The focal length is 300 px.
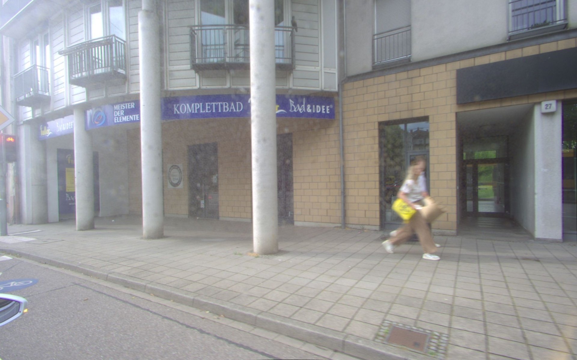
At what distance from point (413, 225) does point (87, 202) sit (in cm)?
995

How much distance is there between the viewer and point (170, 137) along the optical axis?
1302cm

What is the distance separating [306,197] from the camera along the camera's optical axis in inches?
373

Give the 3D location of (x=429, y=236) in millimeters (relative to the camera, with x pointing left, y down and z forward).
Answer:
(-2564, 893, 5375)

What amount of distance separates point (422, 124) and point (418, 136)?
2469 mm

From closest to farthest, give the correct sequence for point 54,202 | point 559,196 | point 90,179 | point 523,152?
point 559,196, point 523,152, point 90,179, point 54,202

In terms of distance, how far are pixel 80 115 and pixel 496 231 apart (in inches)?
514

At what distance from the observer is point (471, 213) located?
1167 cm

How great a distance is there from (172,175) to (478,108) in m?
11.3

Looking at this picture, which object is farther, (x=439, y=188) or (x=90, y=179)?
(x=90, y=179)

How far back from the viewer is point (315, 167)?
9.31 meters

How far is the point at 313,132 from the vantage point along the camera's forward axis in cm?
929

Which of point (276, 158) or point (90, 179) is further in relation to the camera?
point (90, 179)

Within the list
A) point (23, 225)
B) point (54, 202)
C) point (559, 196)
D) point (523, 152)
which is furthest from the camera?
point (54, 202)

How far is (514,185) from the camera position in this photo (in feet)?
35.2

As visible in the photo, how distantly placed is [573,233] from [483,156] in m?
4.30

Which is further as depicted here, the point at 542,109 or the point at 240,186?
the point at 240,186

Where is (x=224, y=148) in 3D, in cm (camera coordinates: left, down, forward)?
(248, -137, 1134)

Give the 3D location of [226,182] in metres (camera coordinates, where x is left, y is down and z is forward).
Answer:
(2.40, -0.10, 11.29)

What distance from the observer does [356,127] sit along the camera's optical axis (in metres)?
8.55

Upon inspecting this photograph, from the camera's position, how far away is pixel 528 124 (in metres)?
7.49

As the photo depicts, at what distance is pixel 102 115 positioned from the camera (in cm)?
920

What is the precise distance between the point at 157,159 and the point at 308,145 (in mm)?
4448
